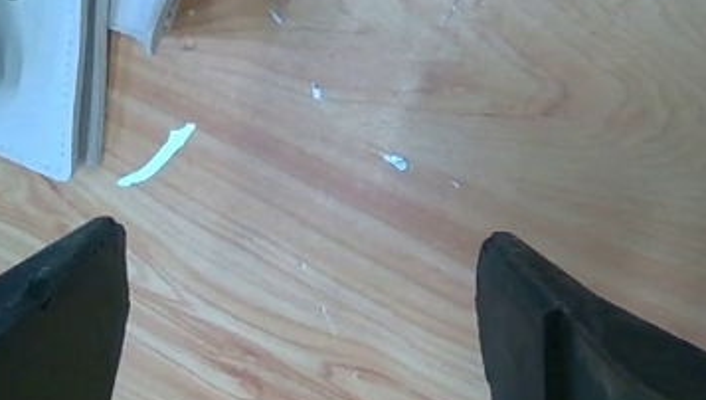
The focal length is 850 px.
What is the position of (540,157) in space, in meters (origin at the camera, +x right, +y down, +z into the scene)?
(0.043, -0.010, 0.193)

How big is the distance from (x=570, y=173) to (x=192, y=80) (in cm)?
10.1

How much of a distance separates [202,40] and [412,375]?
0.103m

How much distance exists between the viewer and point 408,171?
0.207m

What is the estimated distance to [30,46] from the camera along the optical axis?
0.229m

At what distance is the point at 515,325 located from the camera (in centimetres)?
11.3

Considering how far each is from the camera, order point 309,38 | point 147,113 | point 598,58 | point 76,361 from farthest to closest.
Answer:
1. point 147,113
2. point 309,38
3. point 598,58
4. point 76,361

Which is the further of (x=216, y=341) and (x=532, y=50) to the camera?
(x=216, y=341)

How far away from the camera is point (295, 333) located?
0.234 m

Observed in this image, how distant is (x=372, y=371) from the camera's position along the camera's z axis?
22.8 centimetres

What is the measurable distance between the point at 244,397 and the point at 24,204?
91mm

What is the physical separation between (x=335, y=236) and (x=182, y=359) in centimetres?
6.7

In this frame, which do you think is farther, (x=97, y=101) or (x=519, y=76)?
(x=97, y=101)

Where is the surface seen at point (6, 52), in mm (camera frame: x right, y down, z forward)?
(-97, -41, 233)

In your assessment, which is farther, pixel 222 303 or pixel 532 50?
pixel 222 303

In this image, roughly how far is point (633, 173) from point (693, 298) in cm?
3.0

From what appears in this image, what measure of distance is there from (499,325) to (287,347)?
0.122m

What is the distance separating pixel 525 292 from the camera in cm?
11.0

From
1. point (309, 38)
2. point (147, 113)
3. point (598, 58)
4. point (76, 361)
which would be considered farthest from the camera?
point (147, 113)

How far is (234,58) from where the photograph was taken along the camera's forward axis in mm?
218

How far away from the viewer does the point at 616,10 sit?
7.00 inches

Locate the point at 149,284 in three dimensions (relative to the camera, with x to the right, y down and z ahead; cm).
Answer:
(-6.0, 2.4, 25.1)

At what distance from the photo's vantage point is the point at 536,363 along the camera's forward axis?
0.102 meters
